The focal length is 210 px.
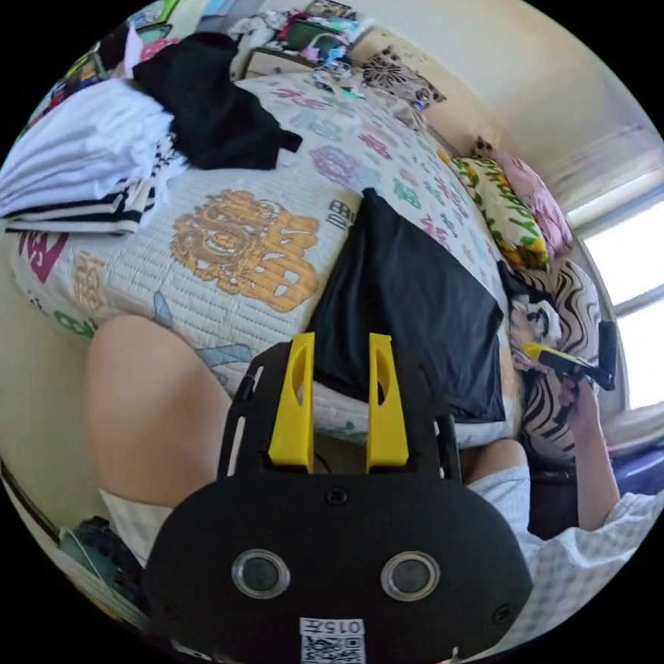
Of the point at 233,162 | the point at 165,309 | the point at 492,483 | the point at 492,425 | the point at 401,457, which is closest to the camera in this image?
the point at 401,457

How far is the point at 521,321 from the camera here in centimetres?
63.6

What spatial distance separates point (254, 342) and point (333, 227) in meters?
0.226

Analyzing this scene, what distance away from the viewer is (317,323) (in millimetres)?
260

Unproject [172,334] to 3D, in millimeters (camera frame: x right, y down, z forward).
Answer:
(-160, 2, 178)

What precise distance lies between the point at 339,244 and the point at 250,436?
309 mm

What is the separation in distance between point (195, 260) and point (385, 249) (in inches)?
11.09

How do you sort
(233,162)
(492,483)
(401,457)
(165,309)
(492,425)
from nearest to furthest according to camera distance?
1. (401,457)
2. (165,309)
3. (233,162)
4. (492,483)
5. (492,425)

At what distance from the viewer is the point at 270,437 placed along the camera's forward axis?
68 millimetres

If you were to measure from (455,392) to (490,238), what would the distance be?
1.082m

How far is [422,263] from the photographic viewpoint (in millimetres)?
374

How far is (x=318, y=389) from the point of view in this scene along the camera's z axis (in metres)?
0.254

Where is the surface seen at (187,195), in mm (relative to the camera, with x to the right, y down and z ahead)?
(-209, -193, 223)

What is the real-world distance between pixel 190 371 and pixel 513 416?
0.842 m

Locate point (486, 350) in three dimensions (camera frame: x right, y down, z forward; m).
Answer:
(0.389, 0.046, 0.444)

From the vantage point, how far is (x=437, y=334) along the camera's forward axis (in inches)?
14.44

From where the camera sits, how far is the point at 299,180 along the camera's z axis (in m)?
0.326

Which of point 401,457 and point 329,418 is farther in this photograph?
point 329,418

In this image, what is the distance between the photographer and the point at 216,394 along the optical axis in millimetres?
188

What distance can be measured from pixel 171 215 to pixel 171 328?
0.157 m

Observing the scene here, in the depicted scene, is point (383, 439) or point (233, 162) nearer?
point (383, 439)

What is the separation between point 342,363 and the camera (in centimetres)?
26.6
